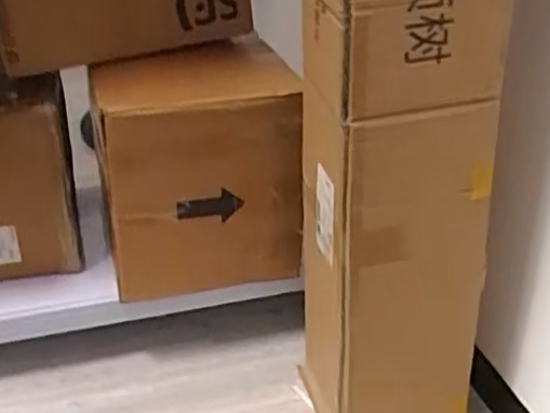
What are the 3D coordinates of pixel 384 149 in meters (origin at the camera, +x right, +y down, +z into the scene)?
(0.125, -0.065, 0.815)

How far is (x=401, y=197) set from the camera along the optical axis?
843 millimetres

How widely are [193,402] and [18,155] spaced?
0.483 metres

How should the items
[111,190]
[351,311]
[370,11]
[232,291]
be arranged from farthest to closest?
1. [232,291]
2. [111,190]
3. [351,311]
4. [370,11]

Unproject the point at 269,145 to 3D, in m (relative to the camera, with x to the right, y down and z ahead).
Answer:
(-0.008, -0.092, 1.067)

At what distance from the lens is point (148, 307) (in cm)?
117.9

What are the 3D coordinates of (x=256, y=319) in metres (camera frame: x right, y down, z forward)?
(-0.034, 0.212, 1.333)

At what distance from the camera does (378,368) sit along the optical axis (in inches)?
38.94

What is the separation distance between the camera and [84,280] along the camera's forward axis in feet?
3.897

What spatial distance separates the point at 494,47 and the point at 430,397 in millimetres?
516

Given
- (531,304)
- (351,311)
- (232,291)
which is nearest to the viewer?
(351,311)

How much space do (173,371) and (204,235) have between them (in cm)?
26.3

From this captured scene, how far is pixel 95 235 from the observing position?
5.384 feet

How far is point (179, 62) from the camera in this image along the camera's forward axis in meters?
1.130

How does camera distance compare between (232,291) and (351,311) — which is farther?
(232,291)

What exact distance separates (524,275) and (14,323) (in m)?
0.973

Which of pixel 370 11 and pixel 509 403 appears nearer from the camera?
pixel 370 11

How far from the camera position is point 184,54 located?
3.771 ft

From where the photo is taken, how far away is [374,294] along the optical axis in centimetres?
92.3

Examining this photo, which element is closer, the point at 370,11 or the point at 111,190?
the point at 370,11

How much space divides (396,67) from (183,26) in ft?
1.441

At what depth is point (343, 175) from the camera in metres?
0.873

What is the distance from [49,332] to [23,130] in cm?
33.0
